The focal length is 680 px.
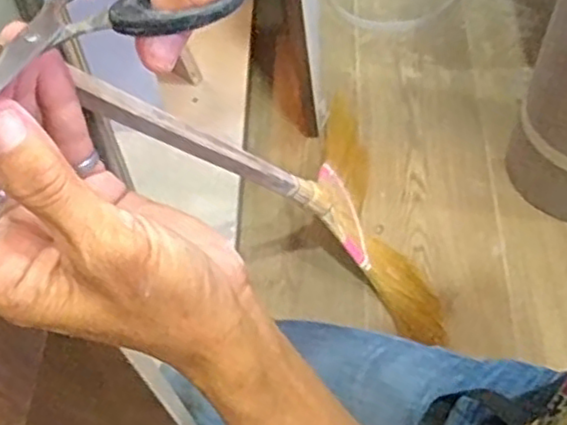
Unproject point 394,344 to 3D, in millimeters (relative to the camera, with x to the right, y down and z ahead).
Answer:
(104, 124, 641)

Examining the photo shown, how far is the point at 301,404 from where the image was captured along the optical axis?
291 mm

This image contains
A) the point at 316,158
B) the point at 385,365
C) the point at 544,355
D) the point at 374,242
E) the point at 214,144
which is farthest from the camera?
the point at 316,158

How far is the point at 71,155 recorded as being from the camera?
0.26 metres

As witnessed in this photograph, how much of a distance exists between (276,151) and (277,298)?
0.26 m

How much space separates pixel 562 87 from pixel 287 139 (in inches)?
17.26

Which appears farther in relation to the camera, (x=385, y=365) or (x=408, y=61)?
(x=408, y=61)

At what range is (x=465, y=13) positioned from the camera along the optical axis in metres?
1.26

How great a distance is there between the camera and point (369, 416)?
0.59 metres

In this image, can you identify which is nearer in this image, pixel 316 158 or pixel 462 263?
pixel 462 263

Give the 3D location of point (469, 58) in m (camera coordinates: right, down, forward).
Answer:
(0.331, -0.274, 1.206)

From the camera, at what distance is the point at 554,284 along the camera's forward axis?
38.01 inches

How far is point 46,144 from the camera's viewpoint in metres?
0.22

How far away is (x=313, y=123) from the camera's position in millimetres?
1123

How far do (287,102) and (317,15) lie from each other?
21.5 centimetres

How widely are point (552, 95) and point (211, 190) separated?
47.2cm

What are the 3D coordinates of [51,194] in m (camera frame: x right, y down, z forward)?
(-0.075, -0.006, 0.218)

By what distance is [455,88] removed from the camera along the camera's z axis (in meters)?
1.18

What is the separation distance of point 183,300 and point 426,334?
2.451 ft

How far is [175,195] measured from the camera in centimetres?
96.0

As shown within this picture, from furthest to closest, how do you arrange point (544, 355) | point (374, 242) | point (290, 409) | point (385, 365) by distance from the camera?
point (374, 242), point (544, 355), point (385, 365), point (290, 409)

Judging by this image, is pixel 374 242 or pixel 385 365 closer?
pixel 385 365

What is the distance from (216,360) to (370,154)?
884mm
